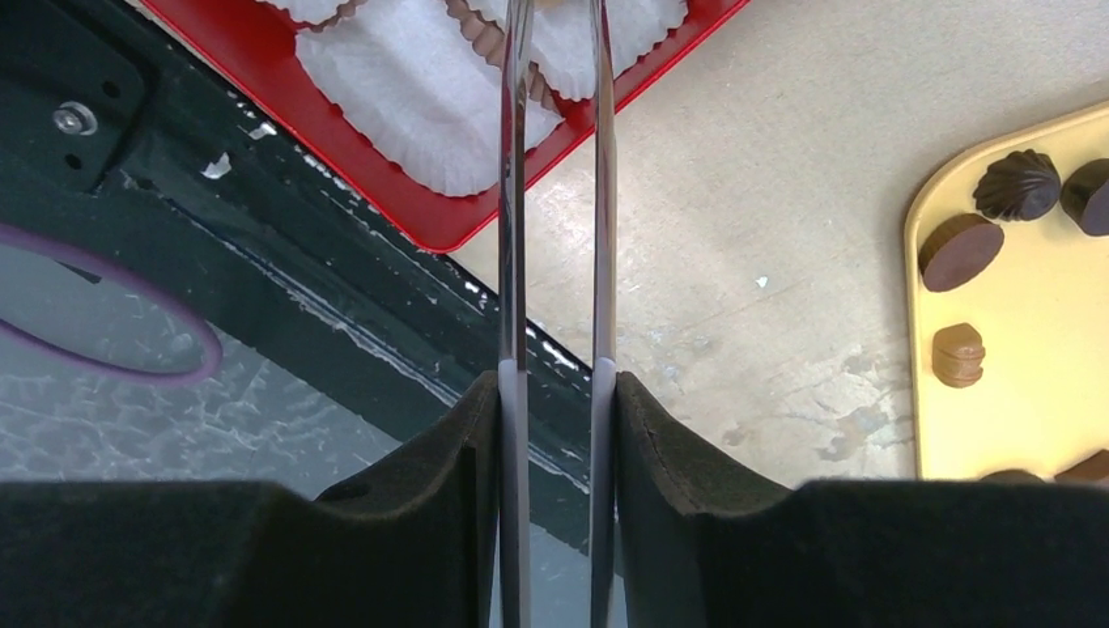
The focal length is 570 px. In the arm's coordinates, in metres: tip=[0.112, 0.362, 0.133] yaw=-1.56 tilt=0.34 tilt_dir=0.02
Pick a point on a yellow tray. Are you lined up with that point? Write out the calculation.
Yellow tray: at (1025, 421)
Spot straight below the gripper: (562, 210)
Gap right in the picture: about 0.267 m
Gap up in the picture: about -0.127 m
Picture right, in the arm's axes = (cos(yaw), sin(yaw)) = (cos(-1.56), sin(-1.56)) = (0.011, -1.000)
Picture up, in the arm's axes = (-sin(yaw), cos(yaw)) = (1.000, 0.011)
Move = gap right * picture right + gap up * picture up = 0.267 * (0.011, -1.000) + (-0.127) * (1.000, 0.011) = (-0.124, -0.268) m
Target = tip + move = (0.112, 0.362) + (-0.124, -0.268) = (-0.012, 0.094) m
Length of the move = sqrt((-0.124)^2 + (-0.268)^2) = 0.295 m
Lined up (within 0.02 m)? 0.295 >= 0.02, so no
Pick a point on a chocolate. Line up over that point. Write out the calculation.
Chocolate: at (960, 249)
Spot straight below the gripper: (562, 210)
Gap right in the picture: about 0.172 m
Gap up in the picture: about -0.009 m
Picture right, in the arm's axes = (cos(yaw), sin(yaw)) = (cos(-1.56), sin(-1.56)) = (0.011, -1.000)
Picture up, in the arm's axes = (-sin(yaw), cos(yaw)) = (1.000, 0.011)
Move = gap right * picture right + gap up * picture up = 0.172 * (0.011, -1.000) + (-0.009) * (1.000, 0.011) = (-0.007, -0.172) m
Target = tip + move = (0.112, 0.362) + (-0.007, -0.172) = (0.105, 0.190) m
Length of the move = sqrt((-0.007)^2 + (-0.172)^2) = 0.172 m
Already lined up (within 0.02 m)? 0.172 >= 0.02, so no
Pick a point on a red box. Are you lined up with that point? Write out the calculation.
Red box: at (251, 52)
Spot straight below the gripper: (562, 210)
Gap right in the picture: about -0.098 m
Gap up in the picture: about 0.070 m
Picture right, in the arm's axes = (cos(yaw), sin(yaw)) = (cos(-1.56), sin(-1.56)) = (0.011, -1.000)
Picture up, in the arm's axes = (-sin(yaw), cos(yaw)) = (1.000, 0.011)
Move = gap right * picture right + gap up * picture up = -0.098 * (0.011, -1.000) + 0.070 * (1.000, 0.011) = (0.069, 0.099) m
Target = tip + move = (0.112, 0.362) + (0.069, 0.099) = (0.181, 0.461) m
Length of the move = sqrt(0.069^2 + 0.099^2) = 0.121 m
Lined up (within 0.02 m)? 0.121 >= 0.02, so no
